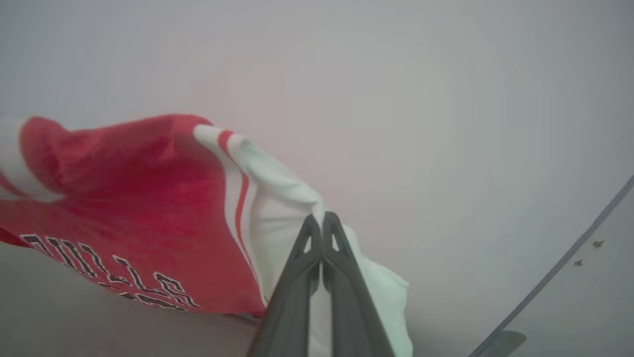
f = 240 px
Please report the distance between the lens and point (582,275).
around 27.7 centimeters
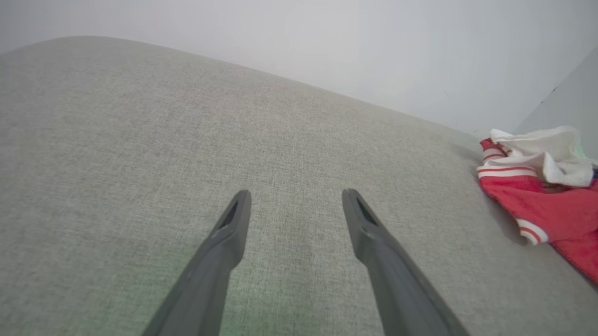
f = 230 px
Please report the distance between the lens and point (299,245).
around 15.2 centimeters
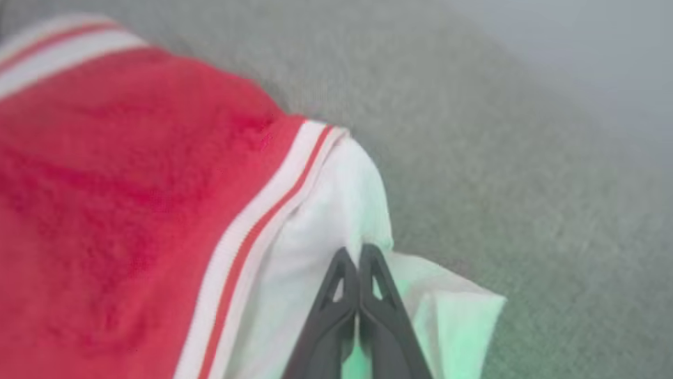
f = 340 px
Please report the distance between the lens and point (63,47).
around 14.9 centimeters
